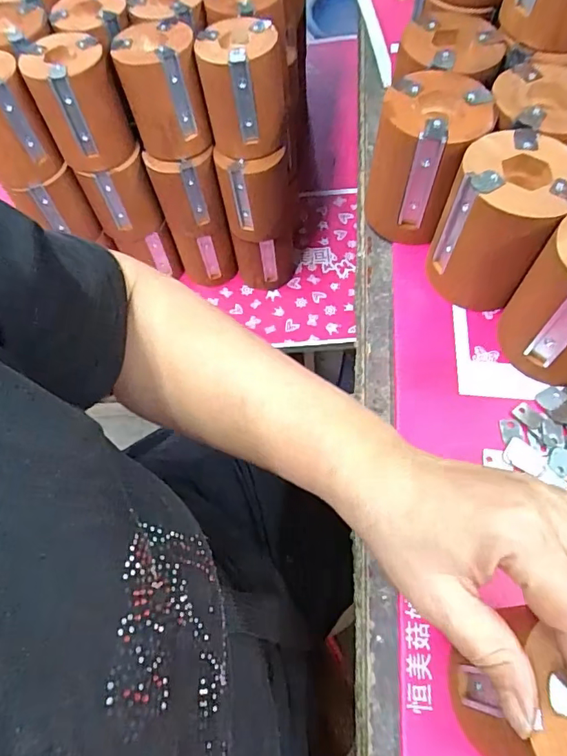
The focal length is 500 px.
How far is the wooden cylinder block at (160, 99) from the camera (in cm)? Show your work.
Edge pixels: (148, 21), (173, 161)
Physical size: about 14.8 cm
Size in the image = sqrt((173 - 148)^2 + (161 - 21)^2) = 142 px
Depth = focal length * physical size / size in the image = 500 * 14.8 / 142 = 52.1 cm
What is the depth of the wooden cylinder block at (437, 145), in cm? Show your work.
Edge pixels: (447, 71), (415, 244)
Physical size: about 14.0 cm
Size in the image = sqrt((447 - 415)^2 + (244 - 71)^2) = 176 px
Depth = focal length * physical size / size in the image = 500 * 14.0 / 176 = 39.8 cm
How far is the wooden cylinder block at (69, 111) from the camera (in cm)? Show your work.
Edge pixels: (51, 34), (103, 171)
Physical size: about 15.0 cm
Size in the image = sqrt((103 - 51)^2 + (171 - 34)^2) = 147 px
Depth = focal length * physical size / size in the image = 500 * 15.0 / 147 = 51.0 cm
